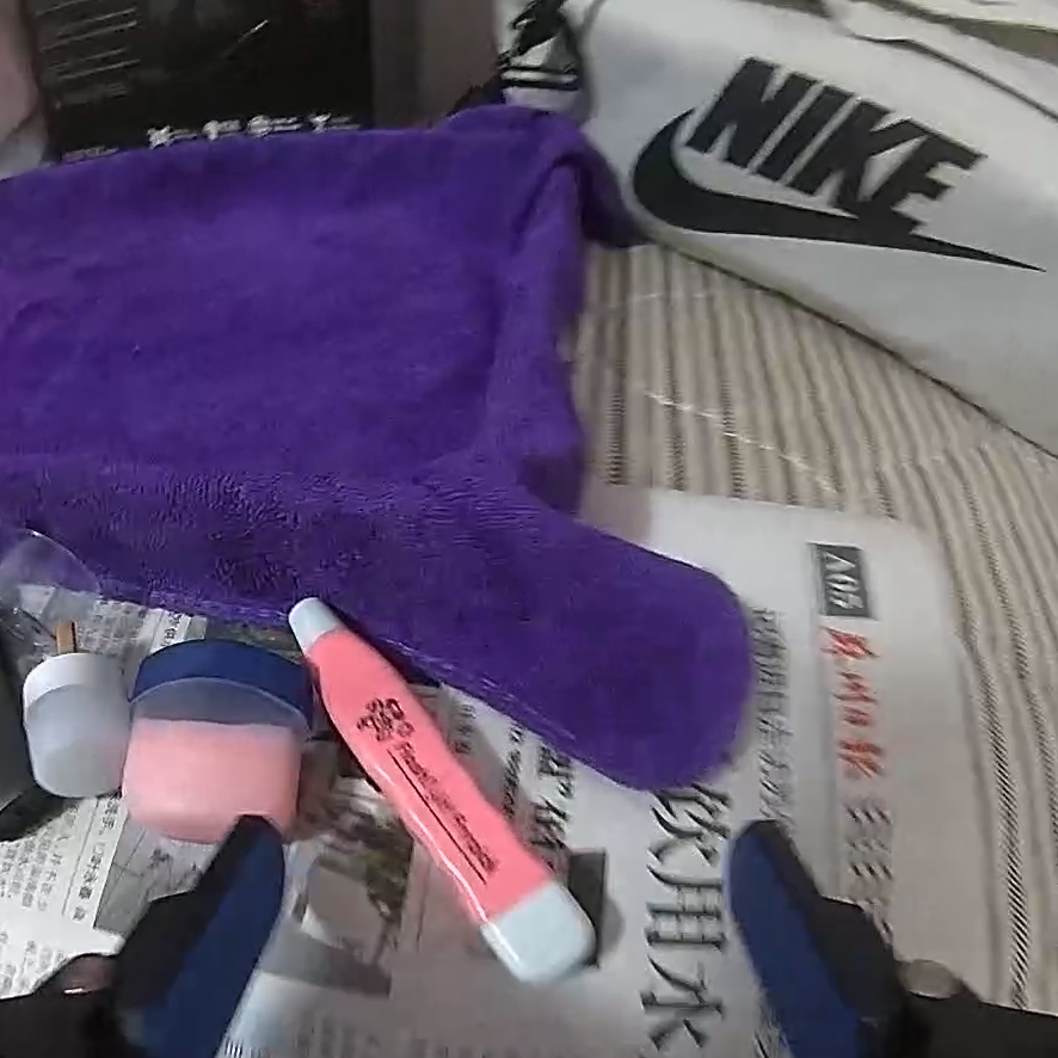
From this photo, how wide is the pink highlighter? Around 1.4 centimeters.
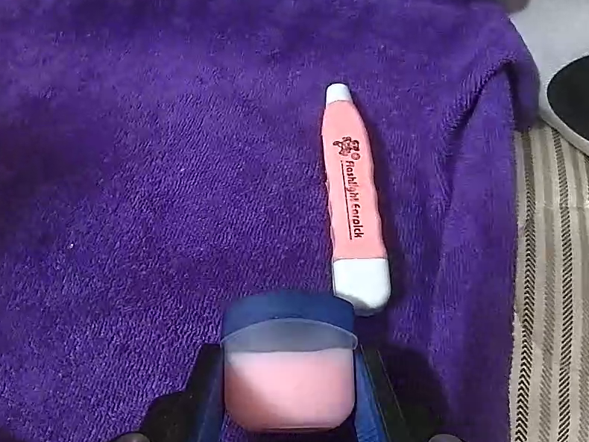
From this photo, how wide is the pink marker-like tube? Around 1.5 centimeters.
